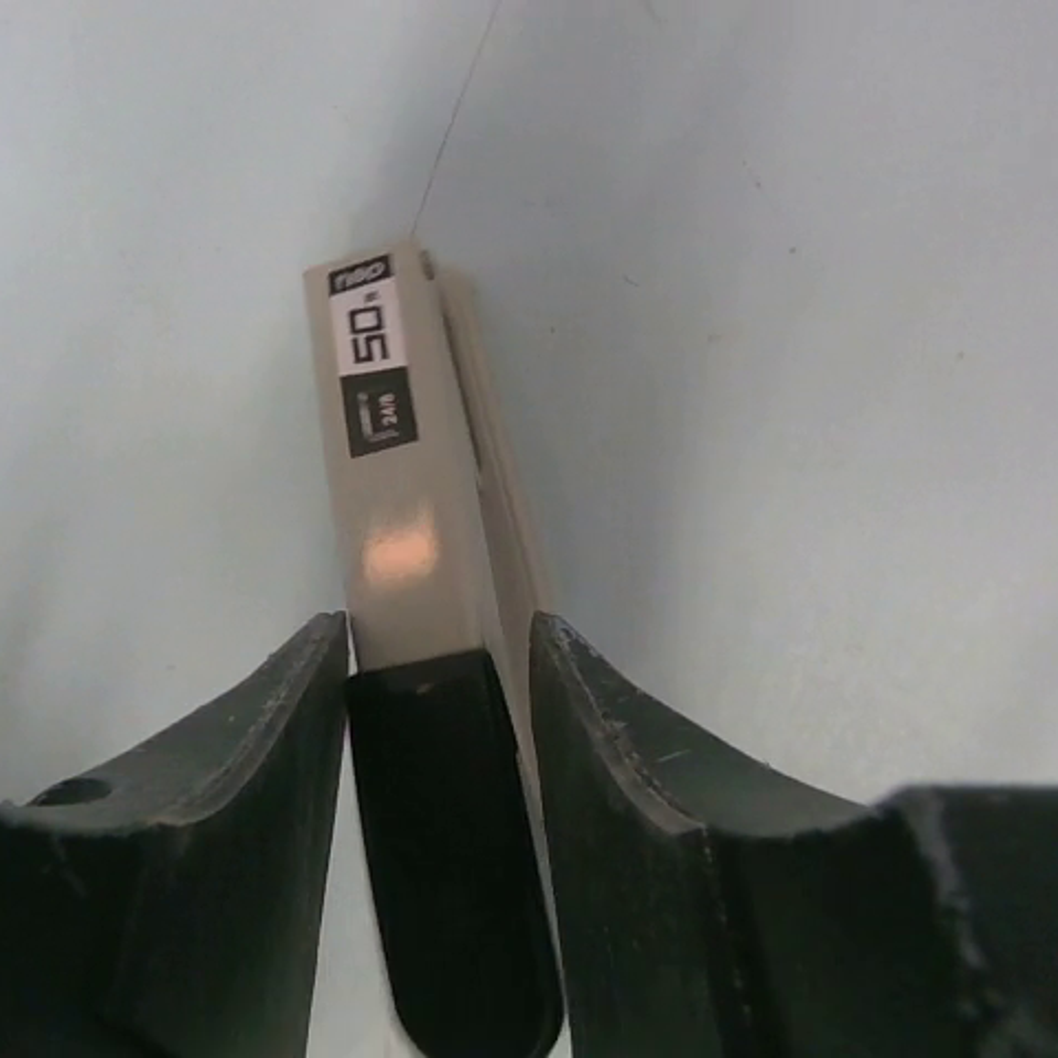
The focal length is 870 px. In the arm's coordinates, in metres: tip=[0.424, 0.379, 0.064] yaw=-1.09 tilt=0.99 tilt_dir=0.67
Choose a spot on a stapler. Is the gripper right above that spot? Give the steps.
Stapler: pixel (402, 486)
Going straight down, the gripper lands at: (437, 633)
Error right in the image: about -0.007 m
Error up in the image: about 0.026 m
Image right, in the arm's axes = (cos(yaw), sin(yaw)) = (cos(-1.09), sin(-1.09)) = (0.462, -0.887)
Image up, in the arm's axes = (-sin(yaw), cos(yaw)) = (0.887, 0.462)
Move = error right * image right + error up * image up = -0.007 * (0.462, -0.887) + 0.026 * (0.887, 0.462) = (0.020, 0.018) m
Goal = tip + move = (0.424, 0.379) + (0.020, 0.018) = (0.444, 0.397) m
Length of the move = sqrt(0.020^2 + 0.018^2) = 0.027 m
Lined up (within 0.02 m)? 0.027 >= 0.02, so no
